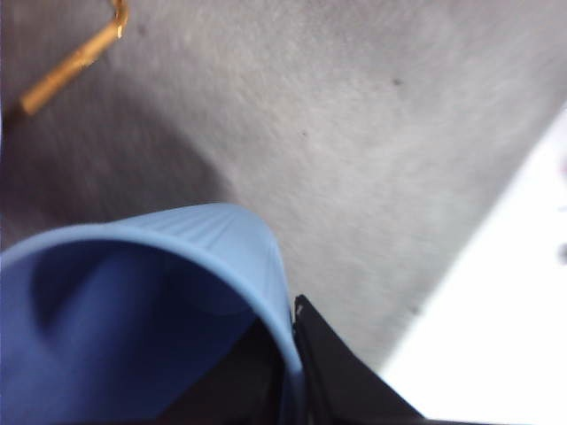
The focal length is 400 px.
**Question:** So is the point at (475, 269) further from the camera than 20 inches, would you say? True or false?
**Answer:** false

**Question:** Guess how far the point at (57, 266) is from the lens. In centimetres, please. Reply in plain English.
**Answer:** The distance from the camera to the point at (57, 266) is 11.3 centimetres.

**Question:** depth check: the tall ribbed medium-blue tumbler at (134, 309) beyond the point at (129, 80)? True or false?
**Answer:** false

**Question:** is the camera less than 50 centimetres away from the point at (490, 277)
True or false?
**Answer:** true

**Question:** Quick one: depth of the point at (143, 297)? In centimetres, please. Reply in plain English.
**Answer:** From where the picture was taken, the point at (143, 297) is about 17.5 centimetres away.

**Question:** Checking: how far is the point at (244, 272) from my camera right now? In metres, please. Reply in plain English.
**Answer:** The distance from the camera to the point at (244, 272) is 0.124 metres.

